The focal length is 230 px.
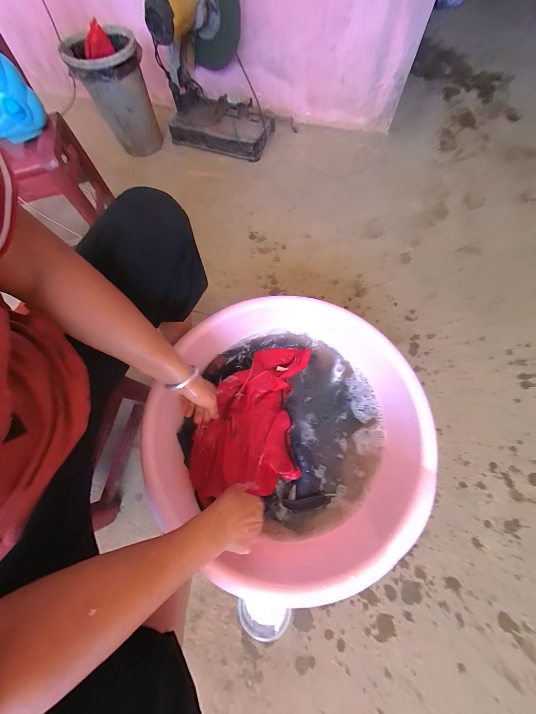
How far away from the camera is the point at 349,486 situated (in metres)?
0.51

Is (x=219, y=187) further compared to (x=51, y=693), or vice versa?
(x=219, y=187)

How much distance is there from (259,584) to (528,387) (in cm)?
87.0

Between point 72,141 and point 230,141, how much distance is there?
571 mm

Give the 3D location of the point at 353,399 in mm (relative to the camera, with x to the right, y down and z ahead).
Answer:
(215, 107, 570)

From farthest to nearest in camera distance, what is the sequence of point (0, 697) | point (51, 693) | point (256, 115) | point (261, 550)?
point (256, 115) → point (261, 550) → point (51, 693) → point (0, 697)

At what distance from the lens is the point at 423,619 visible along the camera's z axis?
19.66 inches

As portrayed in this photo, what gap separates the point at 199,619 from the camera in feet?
1.73

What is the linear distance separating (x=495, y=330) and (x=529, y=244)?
1.337ft

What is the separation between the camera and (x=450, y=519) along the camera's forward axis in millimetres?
561

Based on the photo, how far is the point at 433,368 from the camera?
693 millimetres

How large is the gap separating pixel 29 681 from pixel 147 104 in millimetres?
1505

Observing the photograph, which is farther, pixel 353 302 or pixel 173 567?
pixel 353 302

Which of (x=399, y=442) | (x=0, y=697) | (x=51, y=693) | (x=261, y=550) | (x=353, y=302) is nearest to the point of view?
(x=0, y=697)

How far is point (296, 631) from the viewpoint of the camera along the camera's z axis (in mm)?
504

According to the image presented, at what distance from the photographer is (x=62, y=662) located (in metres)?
0.18

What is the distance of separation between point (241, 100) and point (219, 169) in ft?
0.97

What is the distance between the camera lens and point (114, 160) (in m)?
1.26

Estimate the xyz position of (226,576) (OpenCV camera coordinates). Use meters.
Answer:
(-0.069, 0.364, 0.378)

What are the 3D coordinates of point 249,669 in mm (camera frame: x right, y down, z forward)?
(-39, 669, 489)

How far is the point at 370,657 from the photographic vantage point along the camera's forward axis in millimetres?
485

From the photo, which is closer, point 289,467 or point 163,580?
point 163,580

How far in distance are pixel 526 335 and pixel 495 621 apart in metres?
0.76
